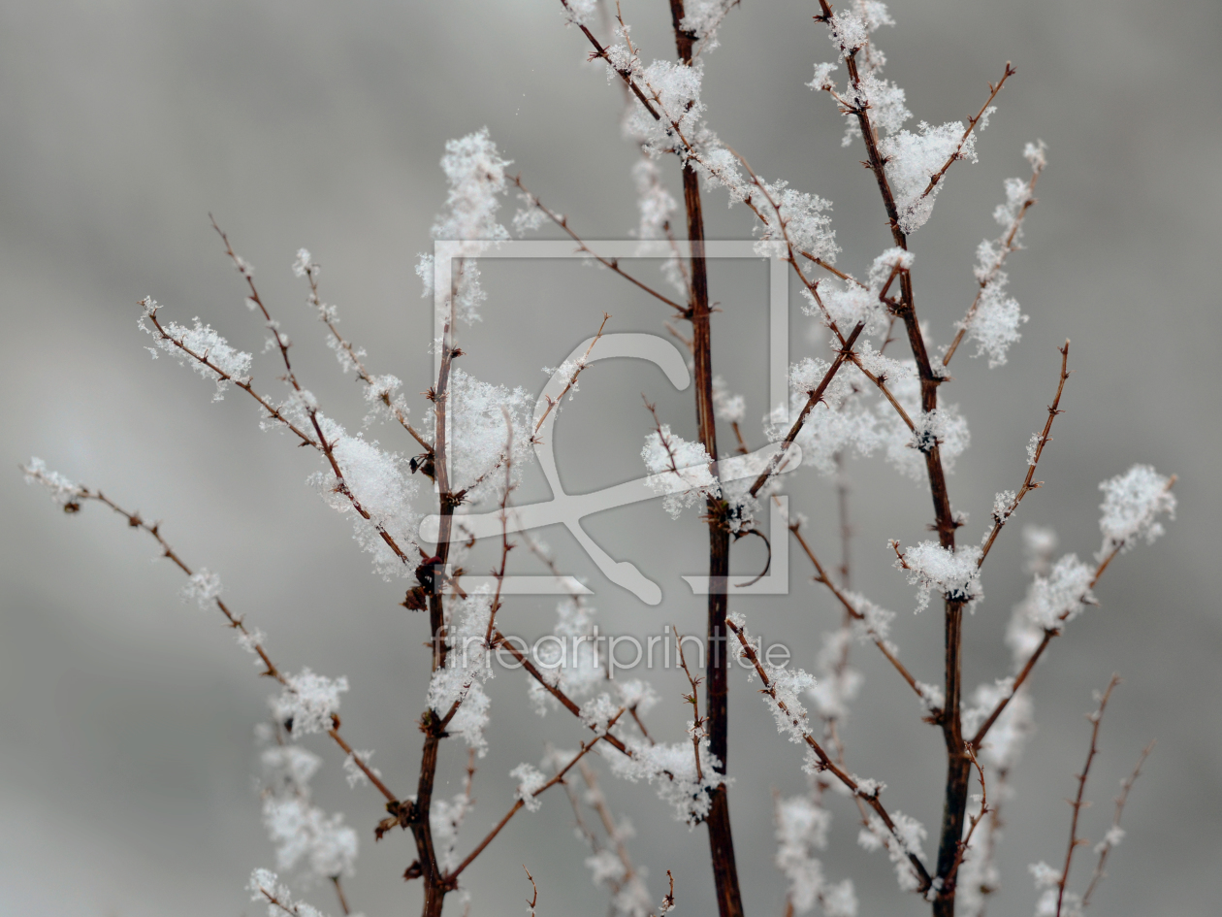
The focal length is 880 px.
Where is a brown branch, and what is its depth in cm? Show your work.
Pixel: (220, 606)
Edges: (26, 467), (396, 798)
Apparent span = √((396 - 26)² + (798 - 467)²) = 496 px
Actual span ≈ 11.0 cm
Depth = focal length × actual span / apparent span = 880 × 11.0 / 496 = 19.5 cm
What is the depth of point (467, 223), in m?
0.179
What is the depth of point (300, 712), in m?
0.201
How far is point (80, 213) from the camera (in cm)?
28.9
